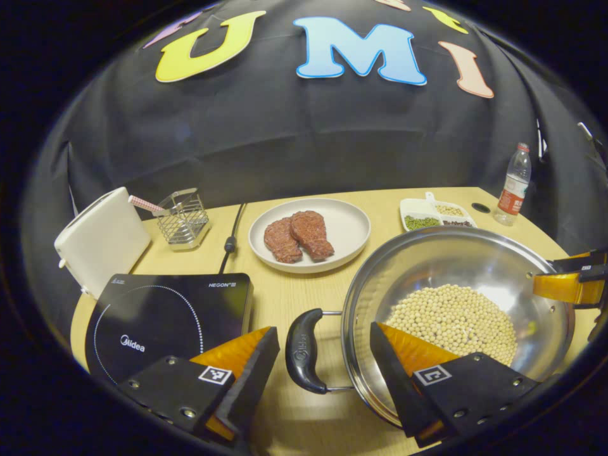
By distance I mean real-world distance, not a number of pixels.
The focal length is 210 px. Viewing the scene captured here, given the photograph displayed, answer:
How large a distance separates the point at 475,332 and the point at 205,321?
304 mm

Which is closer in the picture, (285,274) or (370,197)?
(285,274)

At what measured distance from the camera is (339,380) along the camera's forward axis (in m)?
0.152

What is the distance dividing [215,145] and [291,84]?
266mm

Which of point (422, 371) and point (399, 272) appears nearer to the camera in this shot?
point (422, 371)

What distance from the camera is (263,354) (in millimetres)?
108

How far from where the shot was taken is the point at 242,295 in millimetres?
202

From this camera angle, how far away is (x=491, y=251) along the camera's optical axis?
189 millimetres

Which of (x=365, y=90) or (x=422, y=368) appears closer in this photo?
(x=422, y=368)

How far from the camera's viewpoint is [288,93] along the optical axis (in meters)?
0.405

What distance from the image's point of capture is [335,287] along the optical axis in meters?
0.268

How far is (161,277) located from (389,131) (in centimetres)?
61.6

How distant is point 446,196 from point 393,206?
198 mm

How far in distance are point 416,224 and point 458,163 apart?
1.369 ft

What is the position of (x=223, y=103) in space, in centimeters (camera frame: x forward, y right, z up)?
(40.2, -21.8, 36.3)

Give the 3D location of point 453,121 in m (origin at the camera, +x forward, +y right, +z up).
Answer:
(0.421, 0.452, 0.387)

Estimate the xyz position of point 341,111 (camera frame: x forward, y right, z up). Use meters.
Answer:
(0.436, 0.086, 0.340)

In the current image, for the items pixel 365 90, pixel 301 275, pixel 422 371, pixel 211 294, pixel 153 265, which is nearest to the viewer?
pixel 422 371

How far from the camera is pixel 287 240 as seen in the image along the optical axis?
0.349 meters

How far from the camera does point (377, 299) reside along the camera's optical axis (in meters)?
0.194

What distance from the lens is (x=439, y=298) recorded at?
0.199 metres

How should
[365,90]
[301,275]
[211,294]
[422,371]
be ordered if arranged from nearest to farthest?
1. [422,371]
2. [211,294]
3. [301,275]
4. [365,90]

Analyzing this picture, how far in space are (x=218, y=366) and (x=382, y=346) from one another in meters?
0.104
